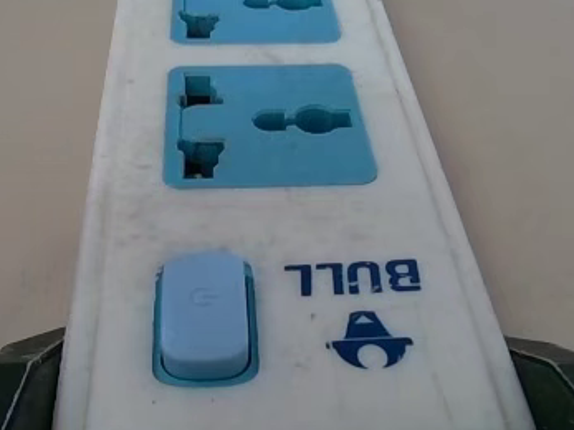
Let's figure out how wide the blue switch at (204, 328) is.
1.1 centimetres

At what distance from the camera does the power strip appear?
7.5 centimetres

